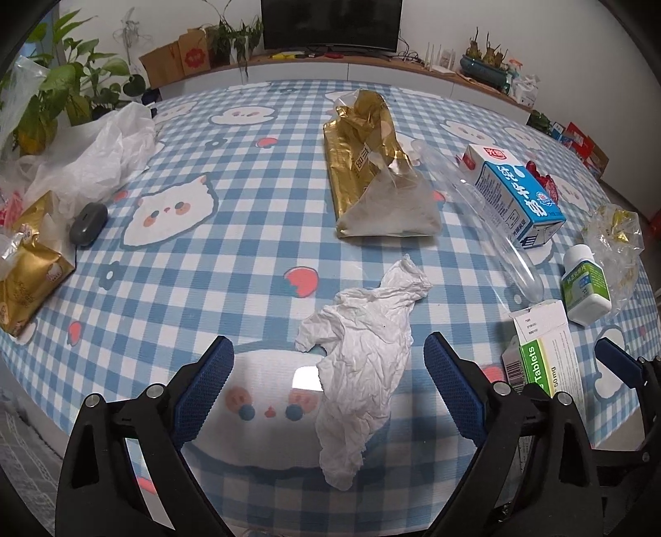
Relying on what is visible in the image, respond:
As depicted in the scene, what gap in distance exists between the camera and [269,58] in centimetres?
97.4

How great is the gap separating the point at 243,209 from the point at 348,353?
0.485 ft

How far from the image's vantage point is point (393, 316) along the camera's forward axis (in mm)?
132

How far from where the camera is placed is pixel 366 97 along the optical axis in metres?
0.18

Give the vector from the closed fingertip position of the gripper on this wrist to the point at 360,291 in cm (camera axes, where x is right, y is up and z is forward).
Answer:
(1.7, 2.4, 0.1)

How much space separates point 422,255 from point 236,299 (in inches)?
5.26

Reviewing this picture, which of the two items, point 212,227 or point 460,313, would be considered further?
point 212,227

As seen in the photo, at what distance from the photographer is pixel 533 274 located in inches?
6.15

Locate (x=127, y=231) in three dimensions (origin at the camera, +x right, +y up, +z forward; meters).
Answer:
(-0.193, 0.038, 0.188)

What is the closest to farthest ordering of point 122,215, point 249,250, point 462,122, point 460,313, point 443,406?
point 443,406
point 460,313
point 249,250
point 122,215
point 462,122

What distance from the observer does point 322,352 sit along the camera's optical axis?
0.463 ft

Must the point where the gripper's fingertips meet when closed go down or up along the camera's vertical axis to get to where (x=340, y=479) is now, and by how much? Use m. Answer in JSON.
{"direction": "down", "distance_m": 0.064}

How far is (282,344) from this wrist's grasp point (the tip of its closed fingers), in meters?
0.03

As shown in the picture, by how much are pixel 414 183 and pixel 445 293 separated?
7.8 cm

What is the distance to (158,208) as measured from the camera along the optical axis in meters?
0.20

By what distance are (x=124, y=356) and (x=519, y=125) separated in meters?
0.74

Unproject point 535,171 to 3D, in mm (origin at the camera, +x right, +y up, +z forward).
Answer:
(246, 119, 210)

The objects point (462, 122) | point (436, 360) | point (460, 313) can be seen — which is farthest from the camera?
point (462, 122)

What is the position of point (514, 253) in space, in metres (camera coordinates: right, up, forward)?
(0.156, 0.014, 0.170)

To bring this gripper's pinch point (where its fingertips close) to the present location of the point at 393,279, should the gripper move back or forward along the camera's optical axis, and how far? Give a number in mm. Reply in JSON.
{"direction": "forward", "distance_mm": 29}

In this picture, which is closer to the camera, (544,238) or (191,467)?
(191,467)

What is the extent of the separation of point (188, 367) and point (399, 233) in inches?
5.85

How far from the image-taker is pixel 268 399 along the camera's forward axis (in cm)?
12.6

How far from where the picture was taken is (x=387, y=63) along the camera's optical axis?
3.104ft

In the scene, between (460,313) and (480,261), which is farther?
(480,261)

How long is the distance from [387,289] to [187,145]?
0.30m

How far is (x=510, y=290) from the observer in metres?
0.16
